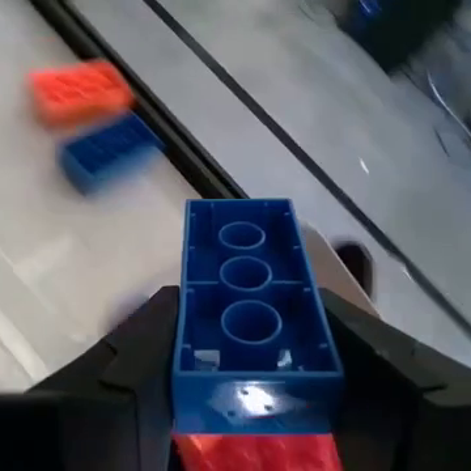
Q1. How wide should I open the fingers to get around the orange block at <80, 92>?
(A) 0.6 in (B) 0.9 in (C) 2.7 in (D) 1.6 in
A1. (D) 1.6 in

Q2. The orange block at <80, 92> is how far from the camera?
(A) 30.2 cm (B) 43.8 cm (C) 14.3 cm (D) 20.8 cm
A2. (A) 30.2 cm

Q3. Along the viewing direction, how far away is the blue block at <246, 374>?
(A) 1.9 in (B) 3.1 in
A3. (B) 3.1 in

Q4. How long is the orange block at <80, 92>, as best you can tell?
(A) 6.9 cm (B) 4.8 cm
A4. (A) 6.9 cm

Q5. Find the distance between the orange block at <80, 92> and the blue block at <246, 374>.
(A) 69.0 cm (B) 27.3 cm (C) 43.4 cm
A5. (B) 27.3 cm

